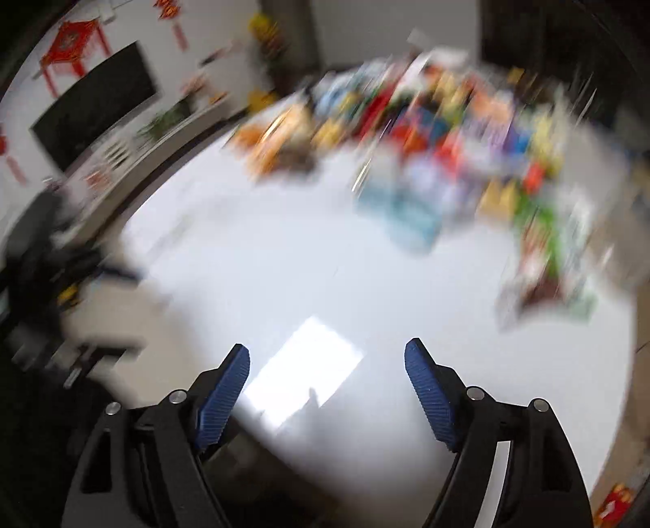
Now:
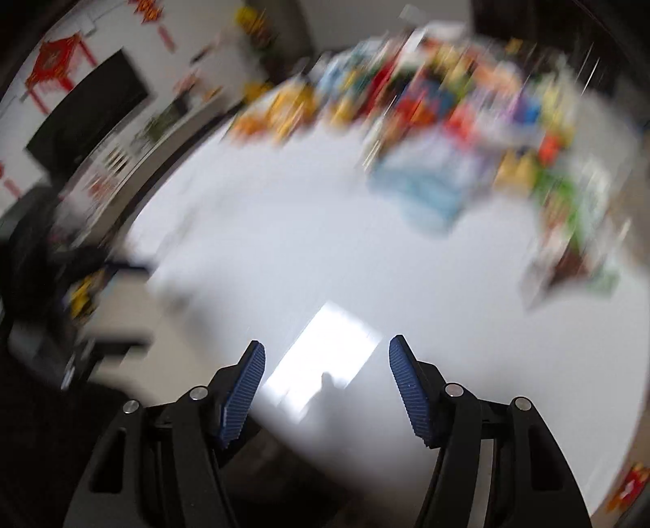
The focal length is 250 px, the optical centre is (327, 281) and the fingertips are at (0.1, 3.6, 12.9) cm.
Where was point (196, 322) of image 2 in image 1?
[184, 327]
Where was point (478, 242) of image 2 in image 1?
[454, 266]
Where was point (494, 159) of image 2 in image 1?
[479, 187]
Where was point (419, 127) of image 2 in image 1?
[410, 153]
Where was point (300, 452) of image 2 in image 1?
[286, 460]
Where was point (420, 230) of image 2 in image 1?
[400, 252]
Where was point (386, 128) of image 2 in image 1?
[378, 152]
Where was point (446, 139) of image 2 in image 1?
[435, 166]
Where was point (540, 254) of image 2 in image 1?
[517, 278]
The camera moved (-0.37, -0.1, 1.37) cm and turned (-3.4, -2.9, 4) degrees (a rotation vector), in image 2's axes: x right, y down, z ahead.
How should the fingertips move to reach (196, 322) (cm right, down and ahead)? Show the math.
In image 1: (184, 327)
Lens distortion: too large to triangulate
Estimated depth: about 21.9 cm
Right of the camera: about -12.9 cm
Down from the camera: about 4.0 cm
From the fingertips = (right, down, depth) - fingertips = (-12.9, 4.0, 21.9) - (0.1, 3.6, 12.9) = (-13.0, 0.4, 9.0) cm
Between the fingers? no
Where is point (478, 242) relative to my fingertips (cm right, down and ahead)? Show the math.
In image 1: (454, 266)
Lens distortion: too large to triangulate
Estimated depth: about 18.7 cm
Right of the camera: about 13.1 cm
Down from the camera: about -3.4 cm
From the fingertips = (right, down, depth) - fingertips = (13.1, -3.4, 18.7) - (0.1, 3.6, 12.9) = (13.0, -7.0, 5.8) cm
Between the fingers? no
